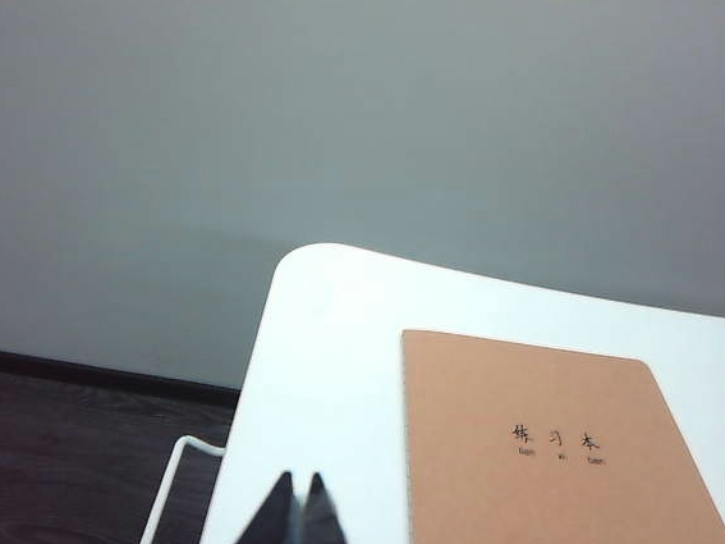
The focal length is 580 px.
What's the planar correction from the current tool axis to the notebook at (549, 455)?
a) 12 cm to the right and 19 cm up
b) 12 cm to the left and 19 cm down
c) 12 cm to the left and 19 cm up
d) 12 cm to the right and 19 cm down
d
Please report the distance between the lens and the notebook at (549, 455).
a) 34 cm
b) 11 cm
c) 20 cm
a
